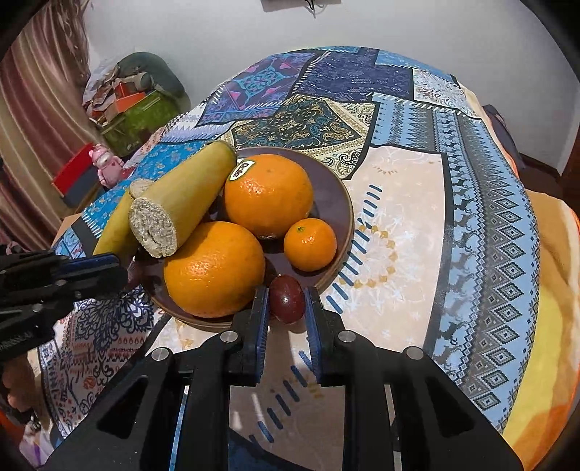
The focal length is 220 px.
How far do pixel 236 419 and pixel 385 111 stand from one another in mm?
376

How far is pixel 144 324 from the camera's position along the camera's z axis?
0.465 ft

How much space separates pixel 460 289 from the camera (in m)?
0.11

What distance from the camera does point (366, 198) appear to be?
0.18m

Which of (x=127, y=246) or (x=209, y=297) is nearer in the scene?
(x=209, y=297)

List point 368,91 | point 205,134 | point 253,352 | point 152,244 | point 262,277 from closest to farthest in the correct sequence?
point 253,352
point 152,244
point 262,277
point 368,91
point 205,134

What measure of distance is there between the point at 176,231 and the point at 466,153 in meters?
0.28

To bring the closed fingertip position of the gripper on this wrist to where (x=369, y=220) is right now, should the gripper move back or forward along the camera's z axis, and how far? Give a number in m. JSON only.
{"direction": "forward", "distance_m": 0.037}

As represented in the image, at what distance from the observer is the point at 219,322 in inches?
5.02

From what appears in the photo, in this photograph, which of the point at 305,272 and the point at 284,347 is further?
the point at 305,272

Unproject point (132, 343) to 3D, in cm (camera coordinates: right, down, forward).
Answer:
(-11.6, 7.9, 13.0)

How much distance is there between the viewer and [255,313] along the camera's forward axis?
9.2cm

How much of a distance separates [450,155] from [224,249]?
0.789 feet

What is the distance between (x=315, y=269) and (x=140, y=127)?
151.6cm

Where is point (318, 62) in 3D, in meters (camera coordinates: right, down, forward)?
(0.074, -0.380, 0.363)

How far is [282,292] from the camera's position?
0.379ft

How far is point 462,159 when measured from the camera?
0.17 meters

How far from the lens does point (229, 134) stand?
32.7 cm

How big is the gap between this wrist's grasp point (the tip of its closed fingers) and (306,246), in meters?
0.04

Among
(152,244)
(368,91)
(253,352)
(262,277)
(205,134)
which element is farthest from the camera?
(205,134)

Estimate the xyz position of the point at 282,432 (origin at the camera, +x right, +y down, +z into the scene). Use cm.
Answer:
(0.0, 10.8, 9.2)

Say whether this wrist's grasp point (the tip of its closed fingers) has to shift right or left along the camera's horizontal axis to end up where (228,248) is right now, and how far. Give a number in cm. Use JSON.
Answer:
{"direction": "left", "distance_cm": 3.1}

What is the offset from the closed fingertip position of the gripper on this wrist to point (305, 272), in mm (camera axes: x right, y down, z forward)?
(13, -15, 20)

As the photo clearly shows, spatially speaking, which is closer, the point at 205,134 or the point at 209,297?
the point at 209,297

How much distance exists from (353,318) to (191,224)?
11.0 cm

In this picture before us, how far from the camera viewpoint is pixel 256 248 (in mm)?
130

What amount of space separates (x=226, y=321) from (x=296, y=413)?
0.07 meters
